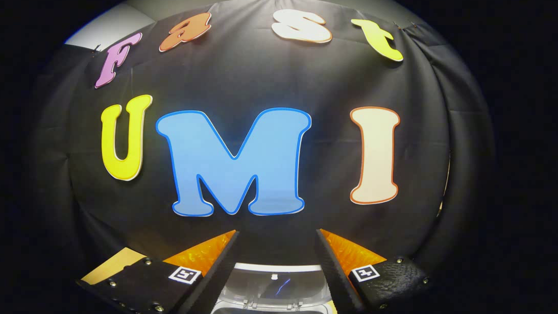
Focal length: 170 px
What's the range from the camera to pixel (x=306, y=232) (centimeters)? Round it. 40
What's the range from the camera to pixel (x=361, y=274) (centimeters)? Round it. 6
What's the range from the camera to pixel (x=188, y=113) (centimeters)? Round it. 35
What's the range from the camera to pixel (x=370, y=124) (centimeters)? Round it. 39
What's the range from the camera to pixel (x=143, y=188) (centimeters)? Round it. 34
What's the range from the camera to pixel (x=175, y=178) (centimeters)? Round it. 36
